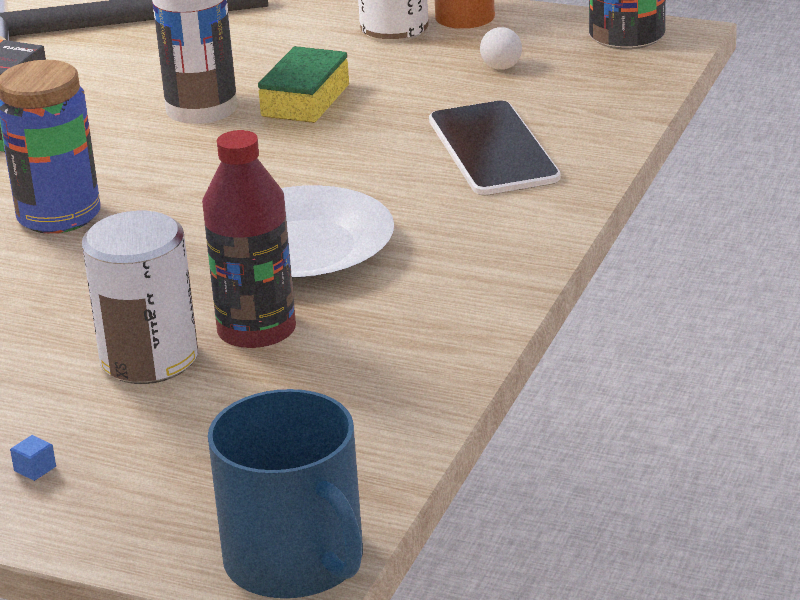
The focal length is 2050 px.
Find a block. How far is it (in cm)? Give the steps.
Position in the image: (33, 457)
Edges: (14, 469), (52, 445)
Size in pixels = sqrt((52 - 14)^2 + (469 - 445)^2) = 45 px
Real size ≈ 3.3 cm
Distance = focal length * real size / size in pixels = 2050 * 3.3 / 45 = 150.3 cm
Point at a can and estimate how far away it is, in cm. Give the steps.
Position in the image: (140, 296)
Edges: (129, 211), (153, 382)
Size in pixels = sqrt((153 - 129)^2 + (382 - 211)^2) = 173 px
Real size ≈ 12.7 cm
Distance = focal length * real size / size in pixels = 2050 * 12.7 / 173 = 150.5 cm
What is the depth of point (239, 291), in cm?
152.4
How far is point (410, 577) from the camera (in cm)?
260.2
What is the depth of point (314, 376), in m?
1.511
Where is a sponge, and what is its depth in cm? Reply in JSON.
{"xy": [303, 84], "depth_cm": 186.3}
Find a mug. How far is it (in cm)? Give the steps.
Position in the image: (287, 508)
Edges: (215, 499), (358, 487)
Size in pixels = sqrt((358 - 215)^2 + (499 - 487)^2) = 144 px
Real size ≈ 9.0 cm
Distance = focal length * real size / size in pixels = 2050 * 9.0 / 144 = 128.1 cm
